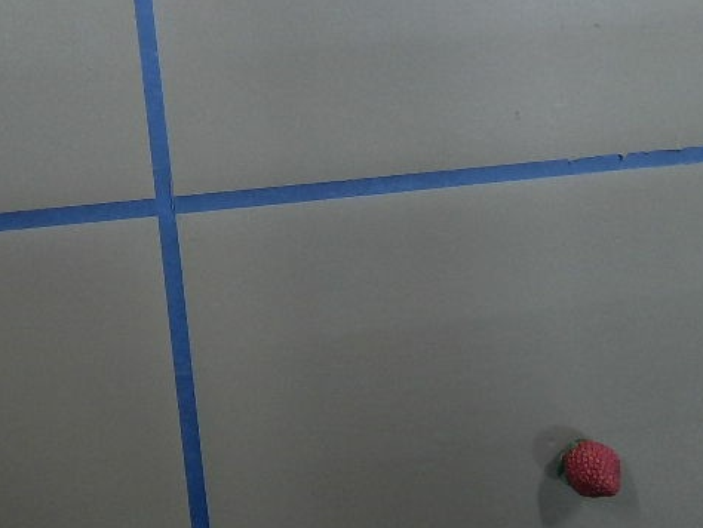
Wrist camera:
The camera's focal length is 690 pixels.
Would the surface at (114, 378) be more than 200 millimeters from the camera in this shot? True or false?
True

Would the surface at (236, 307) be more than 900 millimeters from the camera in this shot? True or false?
False

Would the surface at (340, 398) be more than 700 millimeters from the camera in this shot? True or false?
False

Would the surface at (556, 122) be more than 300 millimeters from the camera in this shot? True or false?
True

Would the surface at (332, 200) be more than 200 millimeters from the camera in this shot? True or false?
True

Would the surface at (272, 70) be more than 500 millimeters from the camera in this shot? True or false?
False

